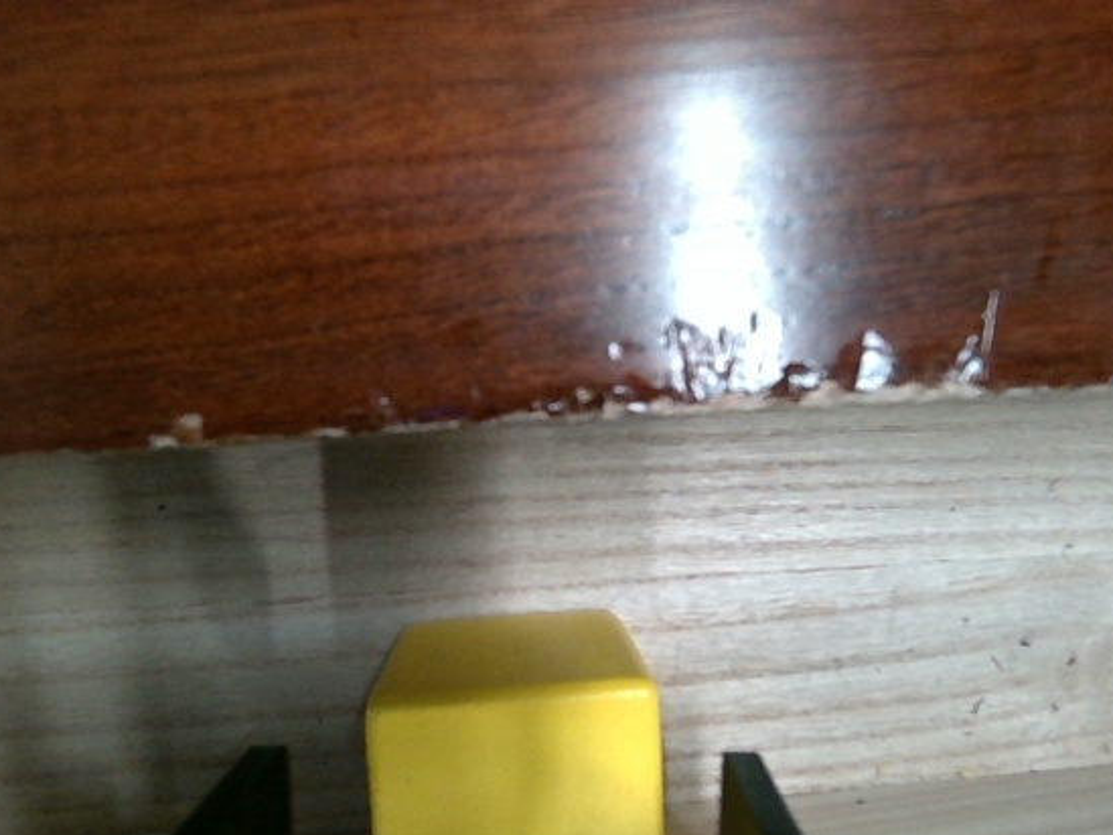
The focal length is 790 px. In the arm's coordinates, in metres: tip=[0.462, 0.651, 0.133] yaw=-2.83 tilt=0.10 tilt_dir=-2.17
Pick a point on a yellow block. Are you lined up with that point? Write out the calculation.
Yellow block: at (511, 728)
Where the gripper would land: (513, 775)
Offset right in the image ≈ 0.000 m
Offset up in the image ≈ 0.022 m
Image right, in the arm's axes = (cos(yaw), sin(yaw)) = (cos(-2.83), sin(-2.83)) = (-0.952, -0.307)
Image up, in the arm's axes = (-sin(yaw), cos(yaw)) = (0.307, -0.952)
Move = offset right × image right + offset up × image up = 0.000 × (-0.952, -0.307) + 0.022 × (0.307, -0.952) = (0.007, -0.021) m
Target = tip + move = (0.462, 0.651) + (0.007, -0.021) = (0.469, 0.630) m
Length of the move = √(0.007² + (-0.021)²) = 0.022 m
Lined up (within 0.02 m)? 0.022 ≥ 0.02, so no
